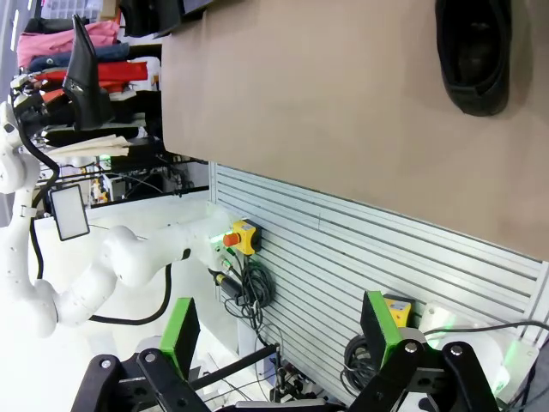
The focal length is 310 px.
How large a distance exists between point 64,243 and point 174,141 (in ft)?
2.024

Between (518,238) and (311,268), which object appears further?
(311,268)

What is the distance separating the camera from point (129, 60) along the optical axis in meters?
1.741

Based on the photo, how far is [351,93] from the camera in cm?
41.3

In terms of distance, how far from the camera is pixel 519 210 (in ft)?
0.865

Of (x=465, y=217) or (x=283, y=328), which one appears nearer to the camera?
(x=465, y=217)

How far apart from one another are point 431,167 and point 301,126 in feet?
0.767

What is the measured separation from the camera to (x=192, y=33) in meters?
0.732

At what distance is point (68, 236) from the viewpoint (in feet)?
3.182

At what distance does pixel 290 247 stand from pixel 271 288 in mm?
168

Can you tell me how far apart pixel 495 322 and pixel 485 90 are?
403 mm

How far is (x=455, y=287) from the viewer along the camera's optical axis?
0.463m

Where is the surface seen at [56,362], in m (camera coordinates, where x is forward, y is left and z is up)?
(1.067, 0.999, -0.694)

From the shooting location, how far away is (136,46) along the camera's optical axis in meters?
1.730

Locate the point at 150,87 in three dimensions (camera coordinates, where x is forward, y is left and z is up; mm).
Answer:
(2120, 927, 950)

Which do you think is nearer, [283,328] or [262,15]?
[262,15]

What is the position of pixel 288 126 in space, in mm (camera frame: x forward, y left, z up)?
(529, -29, 150)

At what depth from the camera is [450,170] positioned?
324mm

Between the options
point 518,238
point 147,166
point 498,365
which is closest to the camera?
point 518,238

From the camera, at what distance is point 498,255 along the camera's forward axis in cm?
39.6

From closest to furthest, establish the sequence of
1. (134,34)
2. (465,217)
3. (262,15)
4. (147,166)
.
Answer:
(465,217)
(262,15)
(134,34)
(147,166)

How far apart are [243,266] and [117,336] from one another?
1091mm

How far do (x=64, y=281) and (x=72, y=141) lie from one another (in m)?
1.026
